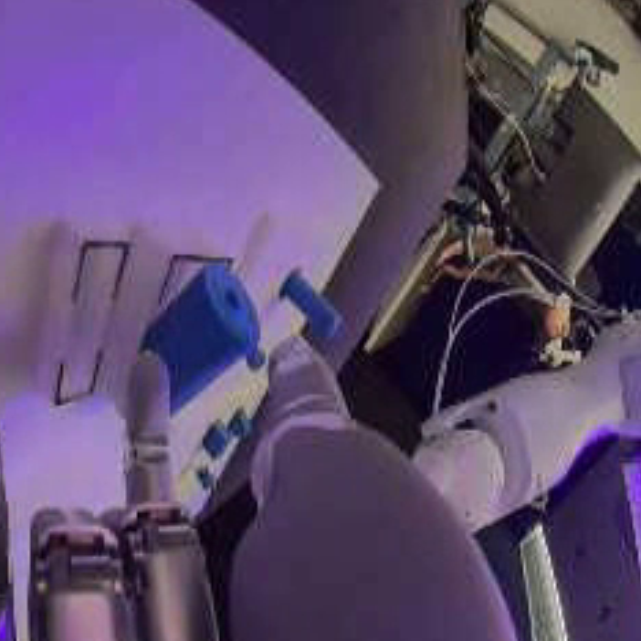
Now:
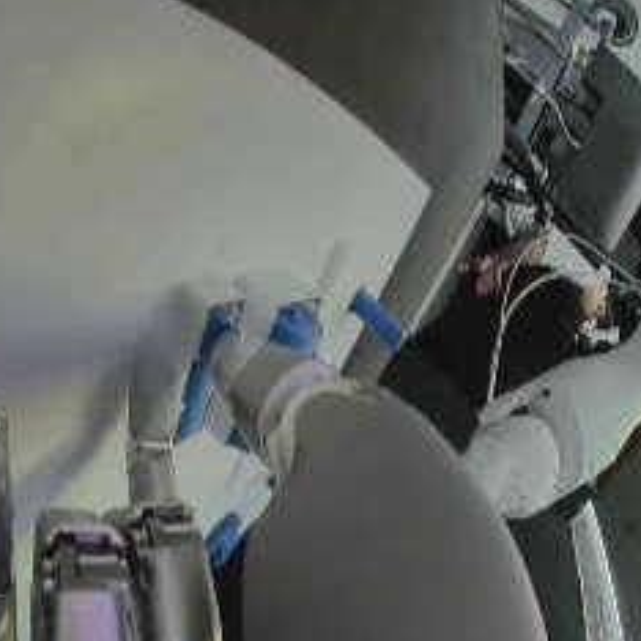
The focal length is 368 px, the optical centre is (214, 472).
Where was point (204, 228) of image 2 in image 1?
[93, 166]
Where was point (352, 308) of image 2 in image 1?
[284, 290]
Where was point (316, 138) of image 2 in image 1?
[234, 89]
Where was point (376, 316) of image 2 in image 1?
[312, 303]
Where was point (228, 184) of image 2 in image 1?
[123, 121]
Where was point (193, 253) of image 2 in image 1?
[81, 193]
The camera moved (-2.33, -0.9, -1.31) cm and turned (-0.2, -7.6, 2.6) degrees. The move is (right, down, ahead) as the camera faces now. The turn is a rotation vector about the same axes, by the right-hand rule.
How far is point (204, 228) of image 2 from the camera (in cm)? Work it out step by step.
Match in image 1: (93, 166)
Lens distortion: too large to triangulate
Estimated depth ≈ 10.9 cm
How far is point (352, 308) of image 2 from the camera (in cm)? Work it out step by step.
Match in image 1: (284, 290)
Lens distortion: too large to triangulate
Estimated depth ≈ 24.0 cm
